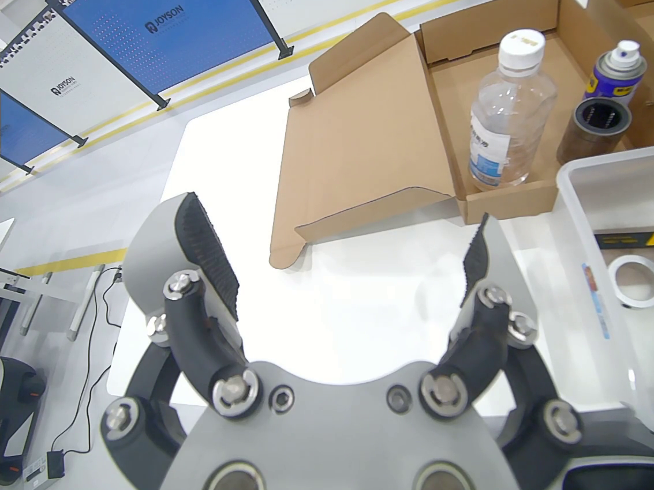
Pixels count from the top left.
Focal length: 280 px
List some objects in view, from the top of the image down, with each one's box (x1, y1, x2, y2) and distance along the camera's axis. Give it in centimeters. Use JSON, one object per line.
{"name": "clear plastic bottle", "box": [469, 29, 557, 190], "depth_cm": 22.6}
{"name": "blue spray can", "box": [583, 40, 647, 105], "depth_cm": 25.0}
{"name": "dark cylindrical can", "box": [556, 97, 631, 165], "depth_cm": 27.4}

